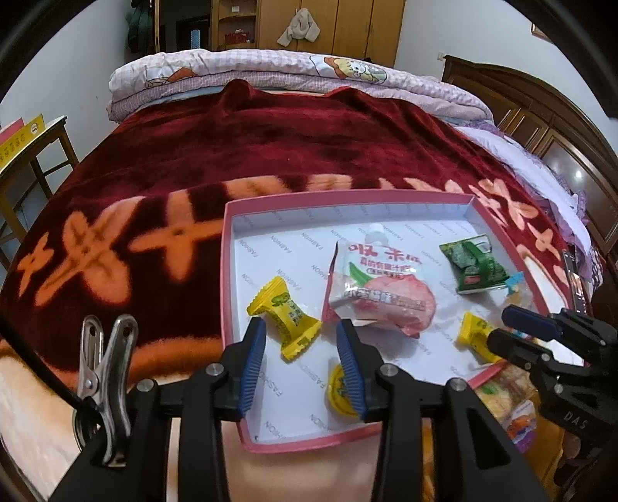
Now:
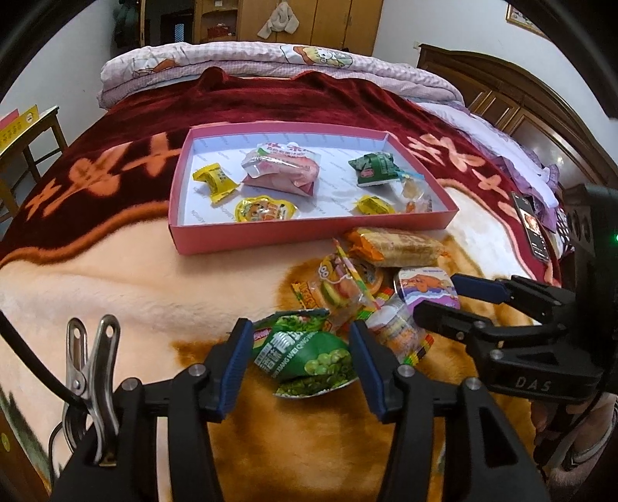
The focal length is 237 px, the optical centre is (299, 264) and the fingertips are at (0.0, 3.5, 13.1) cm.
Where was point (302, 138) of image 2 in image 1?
[383, 210]
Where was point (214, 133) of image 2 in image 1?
[263, 208]
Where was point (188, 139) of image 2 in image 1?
[229, 223]
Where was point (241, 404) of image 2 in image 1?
out of view
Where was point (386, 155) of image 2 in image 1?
[486, 244]
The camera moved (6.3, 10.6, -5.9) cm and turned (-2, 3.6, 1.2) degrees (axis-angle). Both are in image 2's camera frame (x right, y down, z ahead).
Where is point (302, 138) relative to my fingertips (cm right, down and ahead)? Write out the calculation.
In image 1: (383, 210)
Lens distortion: too large to triangulate
Depth ~ 28.0 cm
Right of the camera ~ 0.4 cm
Down from the camera ~ -16.4 cm
From the fingertips = (right, down, depth) - fingertips = (0.4, -16.4, 28.0) - (0.0, 3.5, 13.1) = (0.4, -19.9, 14.9) cm
Is that point where the fingertips would close? no
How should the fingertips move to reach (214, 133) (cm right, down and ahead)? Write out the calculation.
In image 1: (263, 208)
Lens distortion: too large to triangulate
Depth ~ 24.3 cm
Right of the camera ~ -10.2 cm
Down from the camera ~ -15.9 cm
From the fingertips = (right, down, depth) - fingertips = (-10.2, -15.9, 24.3) - (0.0, 3.5, 13.1) = (-10.2, -19.4, 11.2) cm
Is that point where the fingertips would close? no
